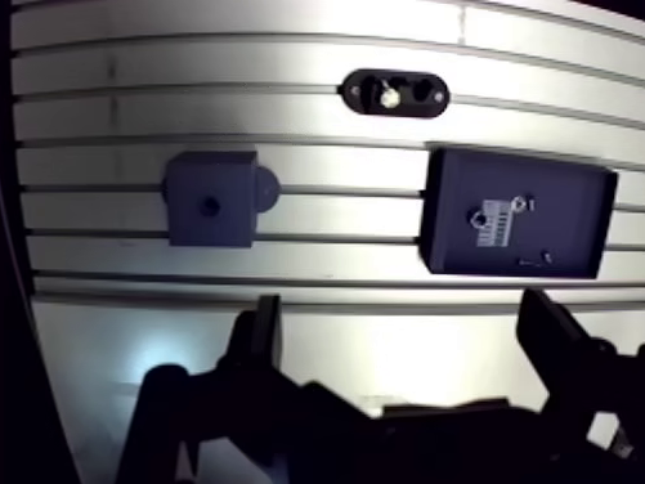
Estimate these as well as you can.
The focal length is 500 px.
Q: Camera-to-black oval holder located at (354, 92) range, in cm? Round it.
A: 45 centimeters
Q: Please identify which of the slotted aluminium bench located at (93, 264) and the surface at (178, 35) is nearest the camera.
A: The surface at (178, 35)
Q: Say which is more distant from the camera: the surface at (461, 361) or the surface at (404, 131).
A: The surface at (461, 361)
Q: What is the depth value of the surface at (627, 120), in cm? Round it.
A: 48 centimeters
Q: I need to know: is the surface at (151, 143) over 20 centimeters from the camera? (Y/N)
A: Y
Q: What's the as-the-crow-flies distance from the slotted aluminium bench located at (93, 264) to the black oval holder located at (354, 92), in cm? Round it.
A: 33 centimeters
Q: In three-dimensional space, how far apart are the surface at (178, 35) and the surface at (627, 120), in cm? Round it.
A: 50 centimeters
